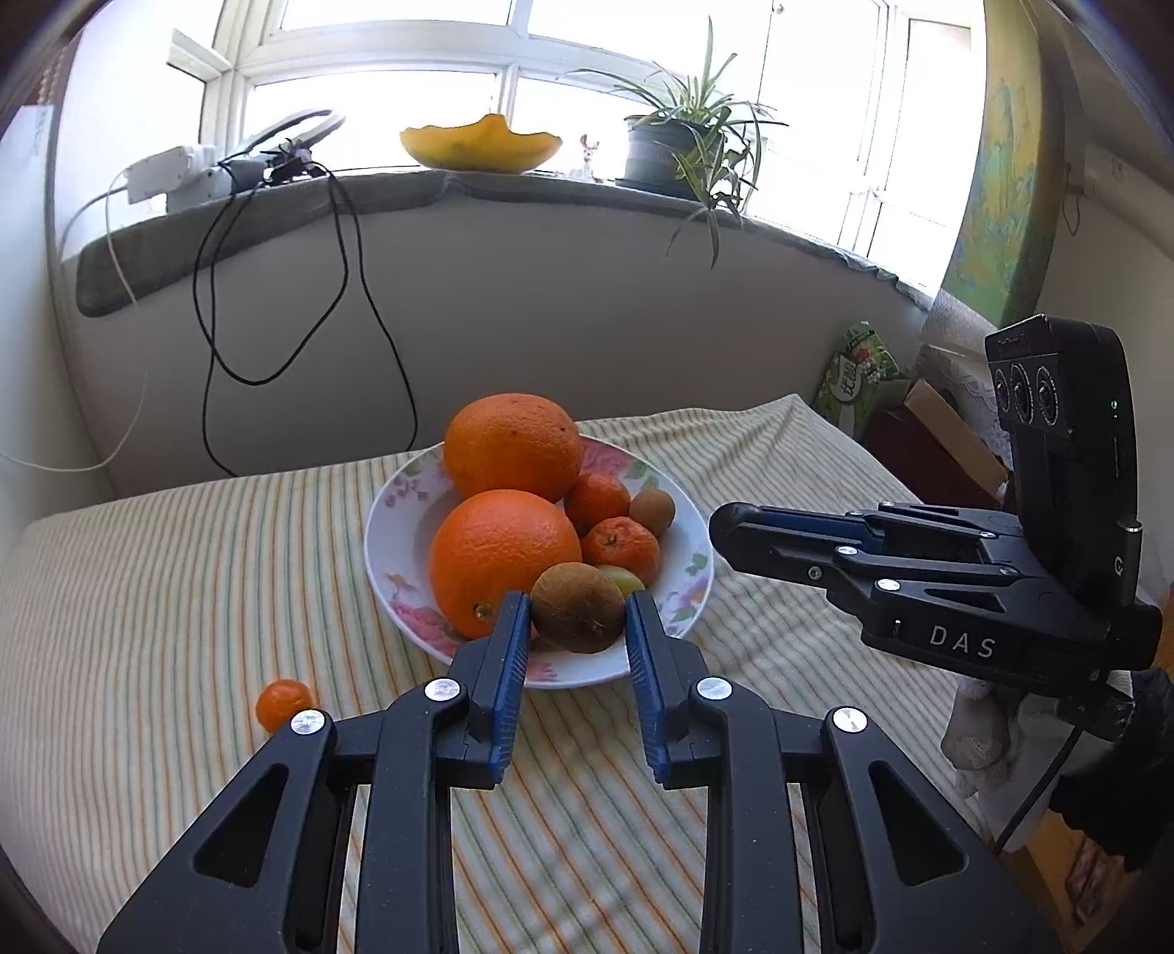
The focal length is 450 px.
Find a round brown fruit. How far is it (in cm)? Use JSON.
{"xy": [578, 606], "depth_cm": 11.5}
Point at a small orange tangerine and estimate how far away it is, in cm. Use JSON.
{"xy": [285, 703], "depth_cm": 14.0}
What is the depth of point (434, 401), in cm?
49.9
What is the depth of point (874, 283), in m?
0.689
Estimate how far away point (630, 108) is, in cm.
96.2
